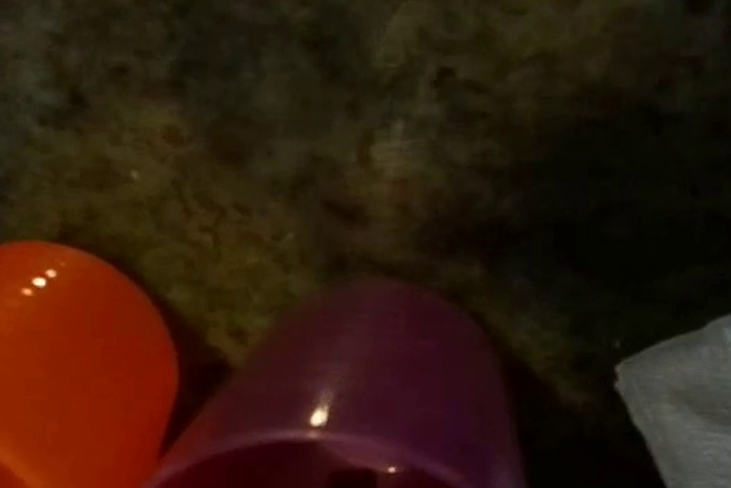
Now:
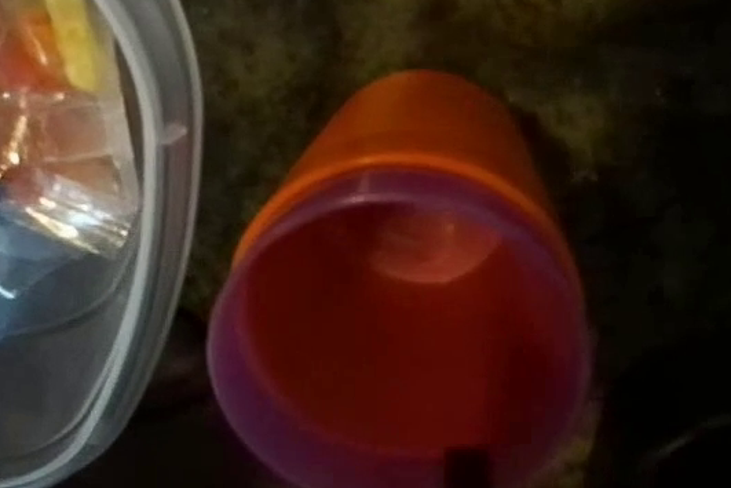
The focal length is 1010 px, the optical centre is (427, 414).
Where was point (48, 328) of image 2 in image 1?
out of view
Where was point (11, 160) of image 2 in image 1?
out of view
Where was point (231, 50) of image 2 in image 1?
out of view
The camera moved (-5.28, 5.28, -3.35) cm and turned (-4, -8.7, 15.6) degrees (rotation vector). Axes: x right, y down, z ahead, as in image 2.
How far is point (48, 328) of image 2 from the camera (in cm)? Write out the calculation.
In image 1: out of view, so can't triangulate
Estimated depth ~ 26.3 cm
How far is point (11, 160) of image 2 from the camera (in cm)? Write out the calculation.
In image 1: out of view, so can't triangulate
Estimated depth ~ 23.4 cm
